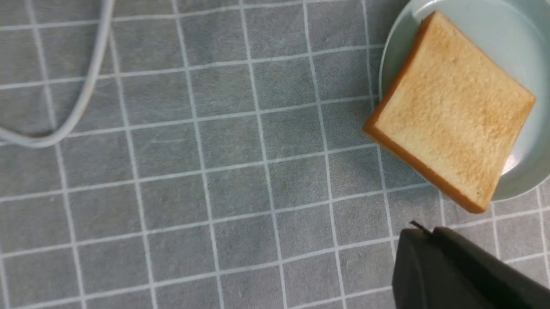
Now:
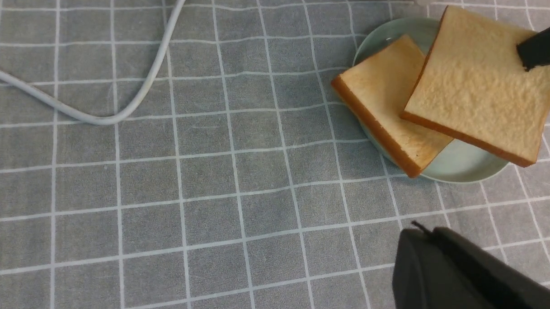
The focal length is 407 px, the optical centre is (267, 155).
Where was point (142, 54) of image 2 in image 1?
[77, 41]
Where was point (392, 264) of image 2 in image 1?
[379, 289]
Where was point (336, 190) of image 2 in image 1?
[324, 212]
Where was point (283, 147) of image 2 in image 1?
[264, 161]
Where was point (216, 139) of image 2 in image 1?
[182, 155]
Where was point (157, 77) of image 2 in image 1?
[100, 75]
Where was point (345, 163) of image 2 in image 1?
[337, 178]
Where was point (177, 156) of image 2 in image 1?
[136, 180]
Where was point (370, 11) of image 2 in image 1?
out of view
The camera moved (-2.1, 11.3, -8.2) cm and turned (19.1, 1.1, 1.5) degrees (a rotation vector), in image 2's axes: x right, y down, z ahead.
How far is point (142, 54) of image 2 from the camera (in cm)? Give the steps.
Match in image 1: (77, 41)
Lens distortion: small
With the camera's turn undone = (77, 41) rotated by (-19.1, -1.1, -1.5) degrees = (73, 184)
Shift in y = 184 - 54 = 130 px
Pixels from centre = 184 - 155 = 29 px
Depth = (focal length × move down - pixels from centre × move ahead) / shift = (407 × 11.3 - 29 × (-8.2)) / 130 = (4599.1 - (-237.8)) / 130 = 4836.9 / 130 = 37.2 cm
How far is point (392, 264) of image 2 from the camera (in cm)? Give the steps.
Match in image 1: (379, 289)
Lens distortion: small
With the camera's turn undone = (379, 289) rotated by (-19.1, -1.1, -1.5) degrees = (397, 460)
Shift in y = 460 - 264 = 196 px
Pixels from centre = 460 - 155 = 305 px
Depth = (focal length × move down - pixels from centre × move ahead) / shift = (407 × 11.3 - 305 × (-8.2)) / 196 = (4599.1 - (-2501)) / 196 = 7100.1 / 196 = 36.2 cm
